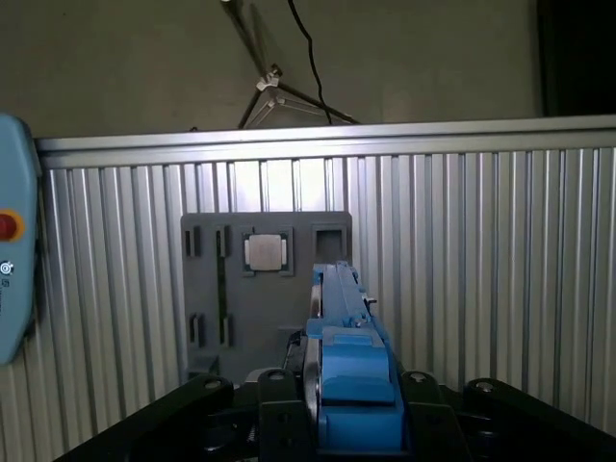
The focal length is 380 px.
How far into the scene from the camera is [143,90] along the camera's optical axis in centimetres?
127.4

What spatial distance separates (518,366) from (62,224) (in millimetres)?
591

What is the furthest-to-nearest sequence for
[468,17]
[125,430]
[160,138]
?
1. [468,17]
2. [160,138]
3. [125,430]

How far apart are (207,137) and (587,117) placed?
0.452m

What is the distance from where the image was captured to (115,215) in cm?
46.4

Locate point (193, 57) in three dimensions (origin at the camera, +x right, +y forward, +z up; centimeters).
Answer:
(-37.9, 126.4, 59.8)

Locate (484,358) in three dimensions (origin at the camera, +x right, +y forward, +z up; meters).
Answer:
(0.219, 0.468, -0.151)

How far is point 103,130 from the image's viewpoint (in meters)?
1.287

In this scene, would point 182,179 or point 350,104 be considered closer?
point 182,179

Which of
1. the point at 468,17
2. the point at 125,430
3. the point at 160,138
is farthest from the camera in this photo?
the point at 468,17

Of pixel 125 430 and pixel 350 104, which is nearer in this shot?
pixel 125 430

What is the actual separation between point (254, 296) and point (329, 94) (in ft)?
3.125

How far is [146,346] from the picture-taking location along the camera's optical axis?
475 millimetres

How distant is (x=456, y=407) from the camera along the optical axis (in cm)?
11.5

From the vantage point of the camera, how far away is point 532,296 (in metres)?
0.462

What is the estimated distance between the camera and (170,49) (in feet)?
4.149

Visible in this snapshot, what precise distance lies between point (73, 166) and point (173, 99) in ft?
2.992

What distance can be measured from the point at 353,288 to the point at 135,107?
4.368 feet

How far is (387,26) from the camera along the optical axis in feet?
4.026

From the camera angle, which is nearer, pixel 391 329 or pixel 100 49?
pixel 391 329

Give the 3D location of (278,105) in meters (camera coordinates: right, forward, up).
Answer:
(-0.086, 1.138, 0.392)

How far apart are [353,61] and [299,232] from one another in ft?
3.200

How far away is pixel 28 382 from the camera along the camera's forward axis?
48.3 centimetres
